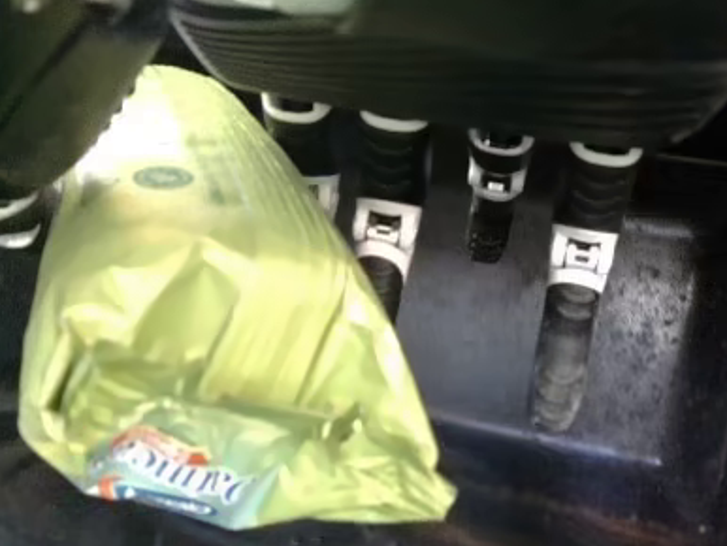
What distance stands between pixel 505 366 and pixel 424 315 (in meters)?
0.053

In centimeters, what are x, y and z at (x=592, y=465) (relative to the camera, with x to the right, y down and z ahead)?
(11.0, 9.5, 31.6)

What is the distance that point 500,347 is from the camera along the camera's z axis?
0.352 meters

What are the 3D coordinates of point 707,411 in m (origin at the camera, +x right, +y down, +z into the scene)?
(0.159, 0.066, 0.292)

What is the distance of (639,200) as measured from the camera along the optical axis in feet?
1.074

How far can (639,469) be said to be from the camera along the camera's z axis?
1.008 ft

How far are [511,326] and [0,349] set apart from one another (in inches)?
9.77

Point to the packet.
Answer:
[217,322]

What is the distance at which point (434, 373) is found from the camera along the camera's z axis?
366 millimetres

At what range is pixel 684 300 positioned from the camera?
0.315 meters

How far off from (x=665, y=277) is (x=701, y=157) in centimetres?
6.3

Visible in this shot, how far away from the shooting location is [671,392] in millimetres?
308

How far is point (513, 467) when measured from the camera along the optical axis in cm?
32.3

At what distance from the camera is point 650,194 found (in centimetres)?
32.3
